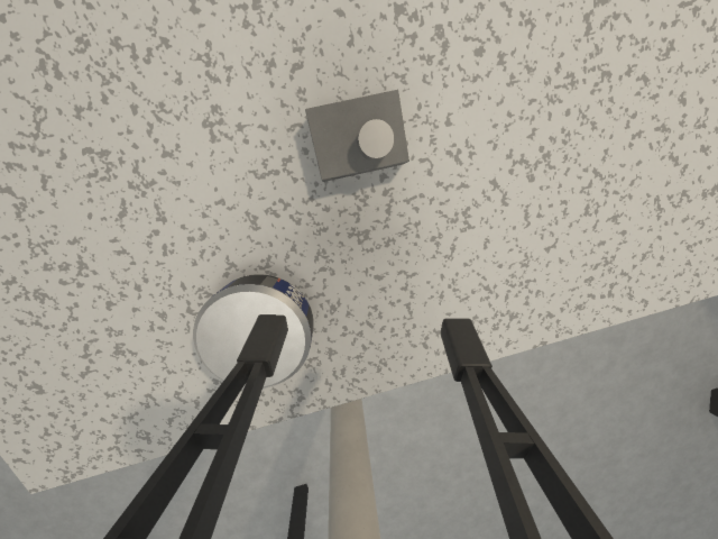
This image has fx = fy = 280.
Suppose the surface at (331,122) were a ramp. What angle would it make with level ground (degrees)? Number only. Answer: 0
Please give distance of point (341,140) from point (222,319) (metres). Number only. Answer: 0.149
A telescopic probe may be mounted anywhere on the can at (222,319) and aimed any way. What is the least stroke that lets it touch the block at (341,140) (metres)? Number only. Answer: 0.083
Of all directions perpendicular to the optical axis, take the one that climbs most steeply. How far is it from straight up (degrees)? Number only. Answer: 75
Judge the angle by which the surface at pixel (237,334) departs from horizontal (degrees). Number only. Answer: 0
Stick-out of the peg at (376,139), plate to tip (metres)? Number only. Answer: 0.013
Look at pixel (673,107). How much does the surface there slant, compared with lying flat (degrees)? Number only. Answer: 0
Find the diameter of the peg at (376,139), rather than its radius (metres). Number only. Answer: 0.023
